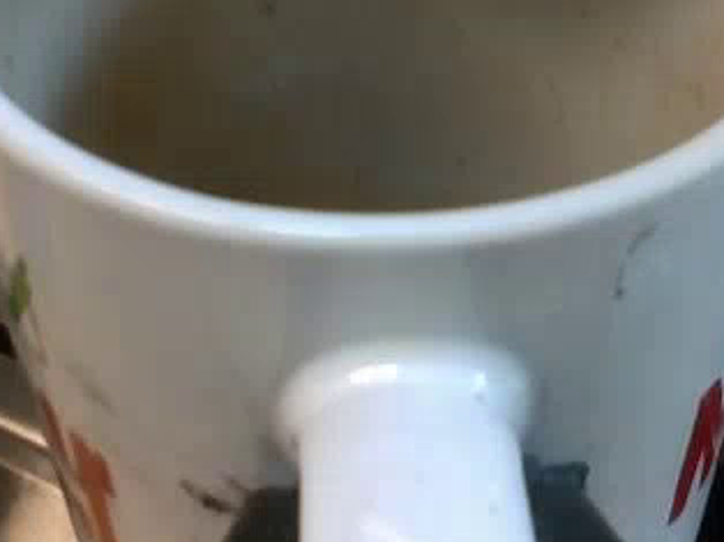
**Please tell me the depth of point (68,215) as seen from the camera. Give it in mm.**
109 millimetres.

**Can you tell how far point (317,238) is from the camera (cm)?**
10.1 centimetres.

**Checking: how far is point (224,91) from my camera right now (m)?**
0.183 metres.

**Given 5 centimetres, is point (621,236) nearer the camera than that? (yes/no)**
No.

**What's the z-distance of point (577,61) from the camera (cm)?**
17.7 centimetres.

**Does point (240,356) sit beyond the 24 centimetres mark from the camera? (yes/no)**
No.

